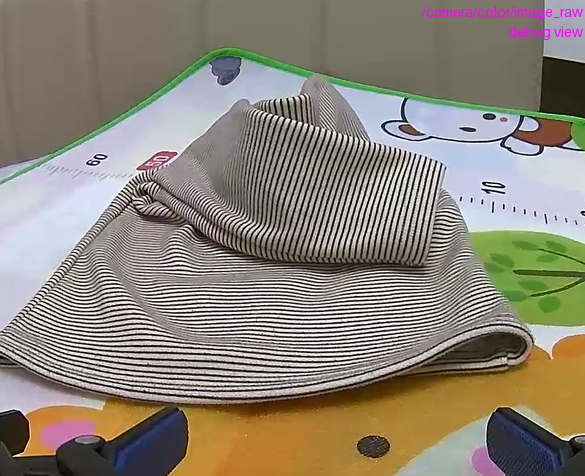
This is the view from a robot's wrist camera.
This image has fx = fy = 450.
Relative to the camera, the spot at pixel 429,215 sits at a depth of 11.3 in.
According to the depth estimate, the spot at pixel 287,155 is 11.9 in from the camera.
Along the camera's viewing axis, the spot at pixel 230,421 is 8.3 in out.
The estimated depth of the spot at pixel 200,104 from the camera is 25.9 in.
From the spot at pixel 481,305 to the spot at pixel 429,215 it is 2.9 in.
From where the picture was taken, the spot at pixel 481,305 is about 9.3 in away.
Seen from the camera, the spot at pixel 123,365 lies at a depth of 9.3 in.
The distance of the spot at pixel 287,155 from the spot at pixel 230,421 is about 6.8 in.
